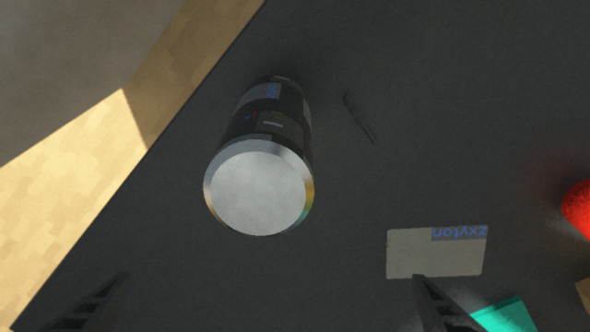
(1) Checking: how far is the can near [264, 161] from my camera right now?
(1) 0.108 m (2) 0.328 m (3) 0.189 m (4) 0.570 m
Solution: 3
(2) So how far away from us is the spot at [148, 219] in this picture?
(1) 0.239 m (2) 0.362 m
Solution: 2
(3) What's the camera's distance to the card near [435, 251]?
(1) 0.182 m (2) 0.748 m (3) 0.370 m (4) 0.090 m
Solution: 3
